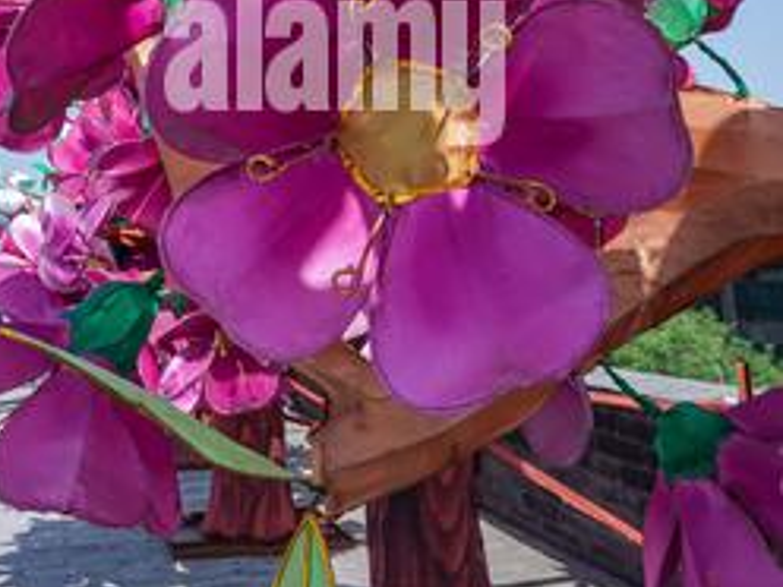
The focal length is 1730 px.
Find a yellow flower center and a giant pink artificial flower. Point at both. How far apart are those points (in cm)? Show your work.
Yellow flower center: at (408, 134), depth: about 324.1 cm
Giant pink artificial flower: at (424, 168), depth: about 325.9 cm
Offset in the image plane: about 7.2 cm
Depth offset = 325.9 - 324.1 = 1.8 cm
Straight-line distance = sqrt(offset in the image plane^2 + depth offset^2) = sqrt(7.2^2 + 1.8^2) = 7.4 cm
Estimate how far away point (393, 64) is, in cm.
322.7
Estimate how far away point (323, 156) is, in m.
3.320
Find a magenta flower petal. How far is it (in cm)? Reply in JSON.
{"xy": [481, 301], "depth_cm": 301.0}
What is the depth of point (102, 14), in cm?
353.2
